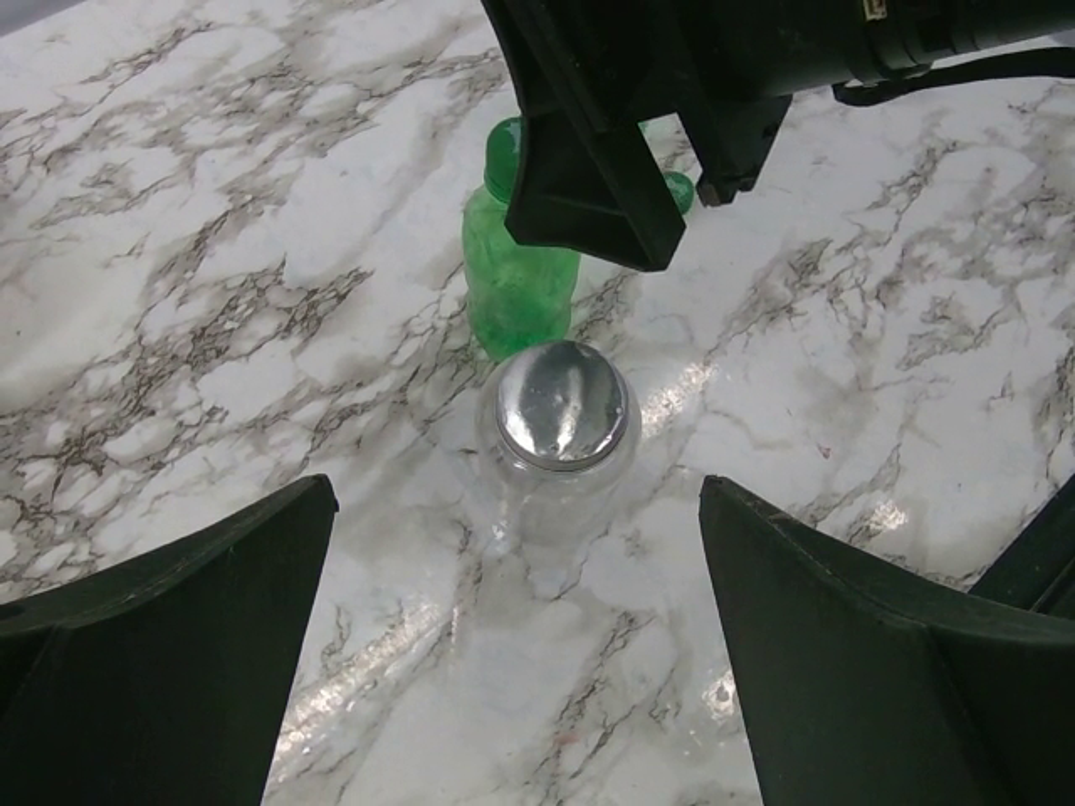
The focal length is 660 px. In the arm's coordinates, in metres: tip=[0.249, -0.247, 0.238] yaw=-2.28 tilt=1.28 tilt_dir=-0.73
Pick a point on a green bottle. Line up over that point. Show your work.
Green bottle: at (521, 286)
Going straight down, the gripper lands at: (509, 606)
Error right in the image ≈ 0.003 m
Error up in the image ≈ 0.133 m
Image right, in the arm's axes = (cos(yaw), sin(yaw)) = (cos(-2.28), sin(-2.28)) = (-0.651, -0.759)
Image up, in the arm's axes = (-sin(yaw), cos(yaw)) = (0.759, -0.651)
Move = error right * image right + error up * image up = 0.003 * (-0.651, -0.759) + 0.133 * (0.759, -0.651) = (0.099, -0.089) m
New position = tip + move = (0.249, -0.247) + (0.099, -0.089) = (0.348, -0.336) m
Length of the move = sqrt(0.099^2 + (-0.089)^2) = 0.133 m
Lined up before moving (within 0.02 m)? 0.133 >= 0.02, so no
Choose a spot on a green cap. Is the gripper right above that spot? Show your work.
Green cap: at (506, 138)
Going straight down, the gripper lands at: (509, 606)
Error right in the image ≈ -0.004 m
Error up in the image ≈ 0.160 m
Image right, in the arm's axes = (cos(yaw), sin(yaw)) = (cos(-2.28), sin(-2.28)) = (-0.651, -0.759)
Image up, in the arm's axes = (-sin(yaw), cos(yaw)) = (0.759, -0.651)
Move = error right * image right + error up * image up = -0.004 * (-0.651, -0.759) + 0.160 * (0.759, -0.651) = (0.124, -0.101) m
New position = tip + move = (0.249, -0.247) + (0.124, -0.101) = (0.373, -0.348) m
Length of the move = sqrt(0.124^2 + (-0.101)^2) = 0.160 m
Lined up (within 0.02 m)? 0.160 >= 0.02, so no
